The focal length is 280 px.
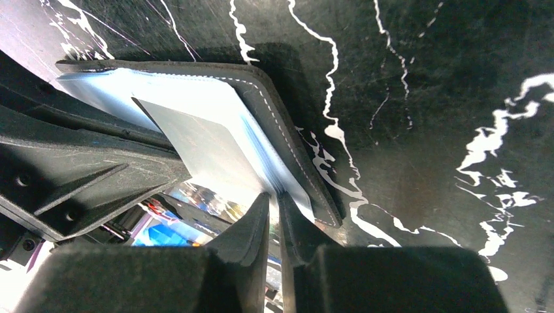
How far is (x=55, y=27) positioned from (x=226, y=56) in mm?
104

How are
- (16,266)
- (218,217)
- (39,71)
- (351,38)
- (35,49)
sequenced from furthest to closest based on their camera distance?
1. (218,217)
2. (39,71)
3. (35,49)
4. (16,266)
5. (351,38)

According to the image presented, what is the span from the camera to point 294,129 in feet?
0.319

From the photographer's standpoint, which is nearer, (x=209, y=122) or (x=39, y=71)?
(x=209, y=122)

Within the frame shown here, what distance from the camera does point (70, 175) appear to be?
0.143 meters

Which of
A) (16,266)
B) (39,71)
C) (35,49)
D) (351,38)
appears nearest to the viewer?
(351,38)

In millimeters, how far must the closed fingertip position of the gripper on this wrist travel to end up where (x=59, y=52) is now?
145

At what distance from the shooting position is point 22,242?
0.142 metres

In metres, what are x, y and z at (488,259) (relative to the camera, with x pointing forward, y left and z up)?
(0.109, -0.082, -0.039)

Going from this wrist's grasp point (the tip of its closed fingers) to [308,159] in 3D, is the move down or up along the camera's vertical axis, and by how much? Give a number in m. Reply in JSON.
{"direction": "up", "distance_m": 0.019}

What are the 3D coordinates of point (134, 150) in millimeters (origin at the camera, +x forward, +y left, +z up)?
(142, 72, 4)

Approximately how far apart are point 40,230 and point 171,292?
0.163 meters

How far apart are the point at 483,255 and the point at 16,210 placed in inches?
8.12

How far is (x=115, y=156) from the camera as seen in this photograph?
14.1 centimetres

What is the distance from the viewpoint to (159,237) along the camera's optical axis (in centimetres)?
86.6

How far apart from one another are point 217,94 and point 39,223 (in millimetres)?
126

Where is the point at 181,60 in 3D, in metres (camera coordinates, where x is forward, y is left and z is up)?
(0.104, 0.035, 0.037)

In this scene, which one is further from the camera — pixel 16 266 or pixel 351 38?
pixel 16 266

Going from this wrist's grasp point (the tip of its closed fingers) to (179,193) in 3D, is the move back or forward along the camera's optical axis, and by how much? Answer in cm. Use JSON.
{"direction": "forward", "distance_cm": 18.1}

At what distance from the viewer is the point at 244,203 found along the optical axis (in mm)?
176

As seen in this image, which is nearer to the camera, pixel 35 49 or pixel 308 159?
pixel 308 159

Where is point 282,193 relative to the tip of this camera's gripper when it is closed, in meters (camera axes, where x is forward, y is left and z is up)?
(-0.016, -0.004, 0.003)

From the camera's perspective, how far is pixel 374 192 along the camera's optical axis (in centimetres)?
11.2

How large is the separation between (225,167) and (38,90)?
100mm

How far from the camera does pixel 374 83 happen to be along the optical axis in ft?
0.230

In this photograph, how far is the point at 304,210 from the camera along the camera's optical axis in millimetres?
143

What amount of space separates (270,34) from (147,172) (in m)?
0.112
